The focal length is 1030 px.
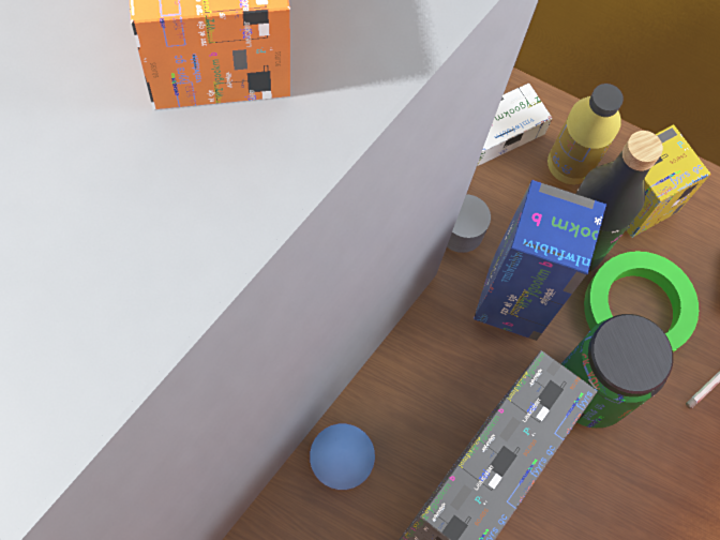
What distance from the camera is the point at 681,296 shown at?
1.06 m

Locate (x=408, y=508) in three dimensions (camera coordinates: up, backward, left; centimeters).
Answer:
(-22.9, -98.8, -4.7)

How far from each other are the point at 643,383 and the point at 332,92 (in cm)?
50.6

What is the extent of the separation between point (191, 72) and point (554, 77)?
1246mm

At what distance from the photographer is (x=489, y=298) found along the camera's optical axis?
99.5 cm

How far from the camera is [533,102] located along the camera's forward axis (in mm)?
1115

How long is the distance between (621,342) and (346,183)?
0.48 metres

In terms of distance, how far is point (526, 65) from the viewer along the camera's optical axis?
1655 millimetres

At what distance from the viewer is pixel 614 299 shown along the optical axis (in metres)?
1.08

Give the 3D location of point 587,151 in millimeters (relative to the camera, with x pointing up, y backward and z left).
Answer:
(121, -1052, -233)

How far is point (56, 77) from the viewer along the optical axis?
0.51 m

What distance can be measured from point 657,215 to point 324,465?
436 mm

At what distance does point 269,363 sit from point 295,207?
16.9 cm

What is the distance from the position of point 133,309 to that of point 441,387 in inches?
23.59

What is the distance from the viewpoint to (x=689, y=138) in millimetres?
1610

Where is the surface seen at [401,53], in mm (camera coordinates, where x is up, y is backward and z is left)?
(112, -530, -21)

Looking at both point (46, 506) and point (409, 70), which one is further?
point (409, 70)

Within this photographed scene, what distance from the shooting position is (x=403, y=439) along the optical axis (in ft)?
3.32

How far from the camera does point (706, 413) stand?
1.04m
